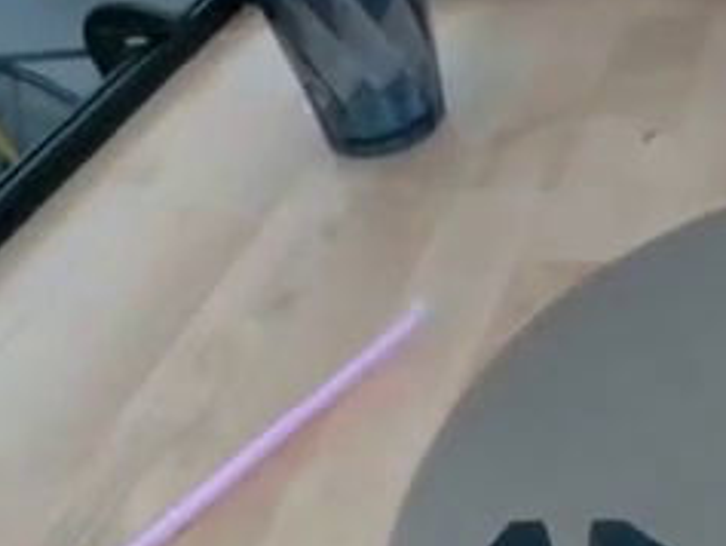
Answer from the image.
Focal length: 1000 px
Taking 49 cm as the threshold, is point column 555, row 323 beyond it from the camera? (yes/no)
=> no
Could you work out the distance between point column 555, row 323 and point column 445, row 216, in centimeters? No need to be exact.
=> Around 10 cm, point to point.
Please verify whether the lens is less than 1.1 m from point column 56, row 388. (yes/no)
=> yes
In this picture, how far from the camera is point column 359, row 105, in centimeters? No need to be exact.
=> I'd say 51 cm.
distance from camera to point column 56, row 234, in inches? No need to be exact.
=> 22 in or so.
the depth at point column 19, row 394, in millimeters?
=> Close to 448 mm.
